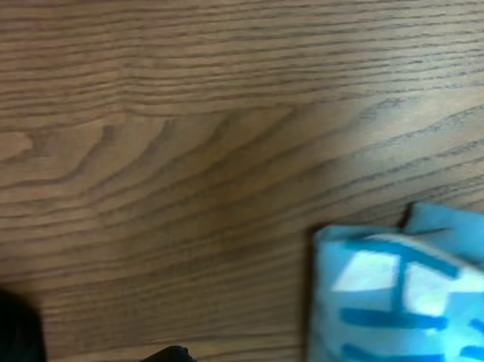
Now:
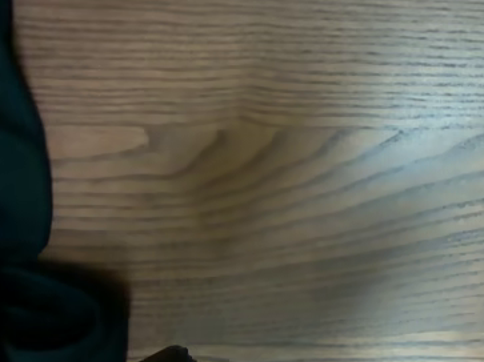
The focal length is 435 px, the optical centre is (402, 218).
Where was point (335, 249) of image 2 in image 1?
[244, 237]
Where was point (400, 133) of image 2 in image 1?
[294, 109]
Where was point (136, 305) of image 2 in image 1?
[49, 314]
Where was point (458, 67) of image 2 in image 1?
[345, 32]
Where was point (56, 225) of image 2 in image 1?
out of view
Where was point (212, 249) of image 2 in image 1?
[117, 249]
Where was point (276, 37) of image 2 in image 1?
[148, 23]
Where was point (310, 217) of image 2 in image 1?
[213, 207]
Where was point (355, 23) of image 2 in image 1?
out of view
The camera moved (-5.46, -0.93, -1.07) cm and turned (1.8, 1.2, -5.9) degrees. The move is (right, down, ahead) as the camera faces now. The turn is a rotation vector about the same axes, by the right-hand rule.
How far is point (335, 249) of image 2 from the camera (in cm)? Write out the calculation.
Same point in image 1: (244, 237)
Lens distortion: small
Corrected for the turn = (244, 237) rotated by (-1.8, -1.2, 5.9) degrees = (232, 234)
Shift in x = 232 - 335 = -103 px
Pixels from centre = 232 - 402 = -170 px
Depth = (focal length * move right - pixels from centre * move ahead) / shift = (435 * (-5.46) - (-170) * (-1.07)) / (-103) = (-2375.1 - 181.9) / (-103) = -2557 / (-103) = 24.8 cm
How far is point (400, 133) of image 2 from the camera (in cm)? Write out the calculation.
Same point in image 1: (294, 109)
Lens distortion: small
Corrected for the turn = (294, 109) rotated by (-1.8, -1.2, 5.9) degrees = (296, 112)
Shift in x = 296 - 400 = -104 px
Pixels from centre = 296 - 402 = -106 px
Depth = (focal length * move right - pixels from centre * move ahead) / shift = (435 * (-5.46) - (-106) * (-1.07)) / (-104) = (-2375.1 - 113.42) / (-104) = -2488.52 / (-104) = 23.9 cm
